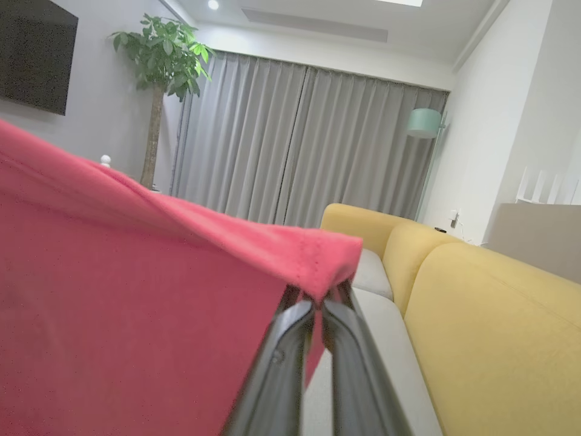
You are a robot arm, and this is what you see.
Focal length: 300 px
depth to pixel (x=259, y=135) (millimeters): 3588
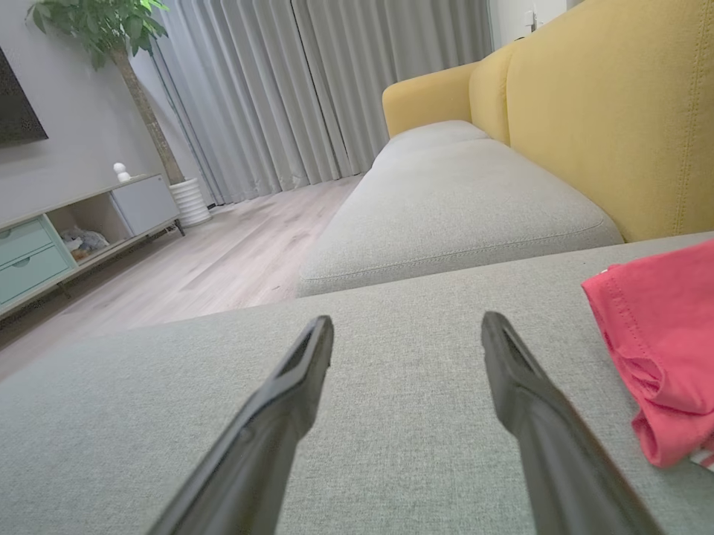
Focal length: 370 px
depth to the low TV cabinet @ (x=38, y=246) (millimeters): 1994
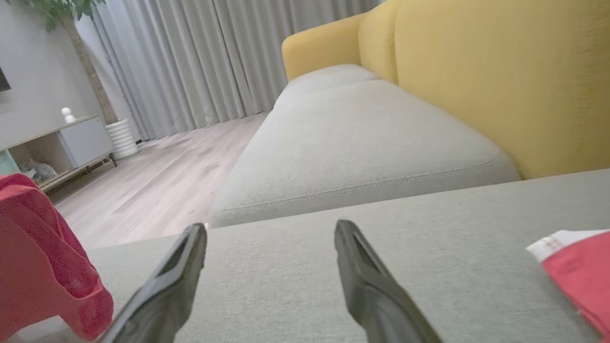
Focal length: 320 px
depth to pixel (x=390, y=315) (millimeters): 71
